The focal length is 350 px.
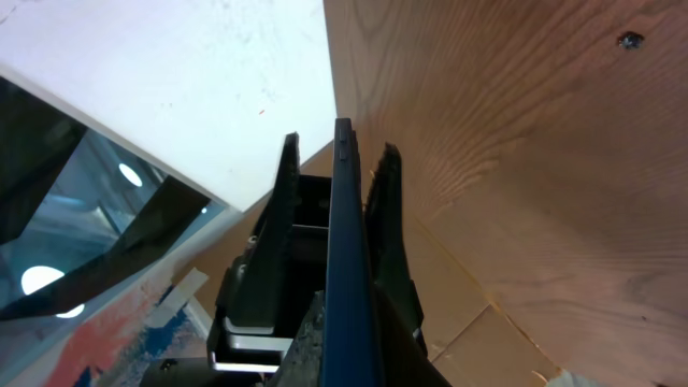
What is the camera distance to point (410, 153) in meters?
0.658

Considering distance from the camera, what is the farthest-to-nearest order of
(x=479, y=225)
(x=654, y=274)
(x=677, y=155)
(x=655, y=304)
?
1. (x=479, y=225)
2. (x=655, y=304)
3. (x=654, y=274)
4. (x=677, y=155)

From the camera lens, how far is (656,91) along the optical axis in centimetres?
23.1

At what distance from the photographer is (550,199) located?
1.319ft

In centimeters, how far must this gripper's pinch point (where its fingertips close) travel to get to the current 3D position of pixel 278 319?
6.2

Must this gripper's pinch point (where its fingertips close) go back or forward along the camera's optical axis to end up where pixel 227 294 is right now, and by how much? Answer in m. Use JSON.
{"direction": "forward", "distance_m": 0.048}

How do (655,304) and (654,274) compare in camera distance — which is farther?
(655,304)

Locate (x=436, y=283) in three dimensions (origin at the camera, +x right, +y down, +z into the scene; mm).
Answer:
(253, 240, 916)

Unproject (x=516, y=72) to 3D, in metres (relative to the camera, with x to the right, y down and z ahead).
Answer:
(0.161, -0.109, 0.317)

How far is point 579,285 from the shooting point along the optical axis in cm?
48.1

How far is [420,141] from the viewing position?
1.916 ft

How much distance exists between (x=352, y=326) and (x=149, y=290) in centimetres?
94.2

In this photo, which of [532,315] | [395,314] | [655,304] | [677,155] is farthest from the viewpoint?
[532,315]

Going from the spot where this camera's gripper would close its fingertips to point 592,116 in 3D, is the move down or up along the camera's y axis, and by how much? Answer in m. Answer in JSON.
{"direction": "up", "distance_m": 0.097}

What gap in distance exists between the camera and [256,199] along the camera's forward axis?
37.00 inches

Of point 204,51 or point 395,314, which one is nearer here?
point 395,314

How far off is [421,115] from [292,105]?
0.294 m

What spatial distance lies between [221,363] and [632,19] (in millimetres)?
302

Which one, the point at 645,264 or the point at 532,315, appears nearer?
the point at 645,264

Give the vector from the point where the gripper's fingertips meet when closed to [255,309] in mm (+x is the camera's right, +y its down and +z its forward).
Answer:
(-34, 12, 45)

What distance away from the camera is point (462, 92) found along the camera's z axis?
40.2 centimetres

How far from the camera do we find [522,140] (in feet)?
1.225

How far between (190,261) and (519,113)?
79.9cm

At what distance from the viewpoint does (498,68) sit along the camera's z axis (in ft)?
1.090

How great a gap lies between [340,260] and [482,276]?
0.832 m

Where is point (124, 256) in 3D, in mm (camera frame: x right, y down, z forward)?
(-518, 154, 828)

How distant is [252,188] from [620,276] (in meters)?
0.732
